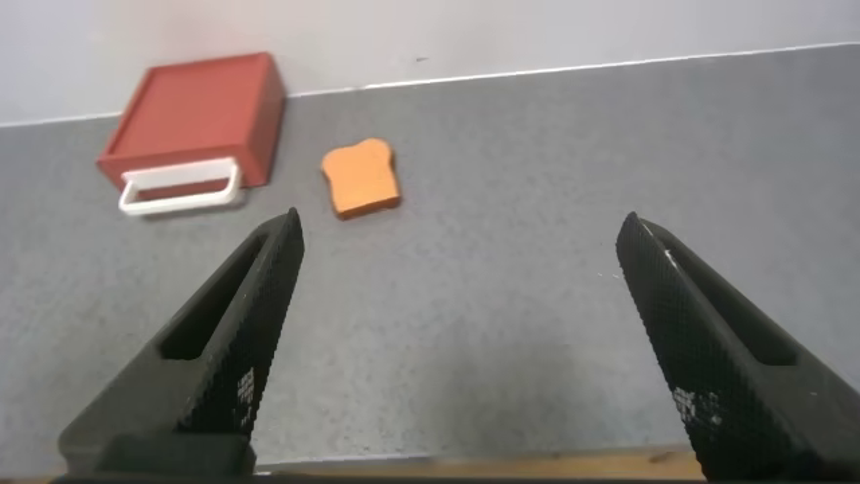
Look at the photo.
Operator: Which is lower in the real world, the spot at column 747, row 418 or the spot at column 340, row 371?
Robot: spot at column 340, row 371
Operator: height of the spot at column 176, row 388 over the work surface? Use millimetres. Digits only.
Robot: 348
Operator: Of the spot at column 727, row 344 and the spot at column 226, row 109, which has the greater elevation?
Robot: spot at column 727, row 344
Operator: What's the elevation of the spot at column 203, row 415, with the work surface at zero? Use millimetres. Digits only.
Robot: 345
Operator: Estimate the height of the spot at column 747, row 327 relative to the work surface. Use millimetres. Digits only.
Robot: 329
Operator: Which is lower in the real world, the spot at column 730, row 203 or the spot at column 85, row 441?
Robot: spot at column 730, row 203
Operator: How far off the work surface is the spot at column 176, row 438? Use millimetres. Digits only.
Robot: 351
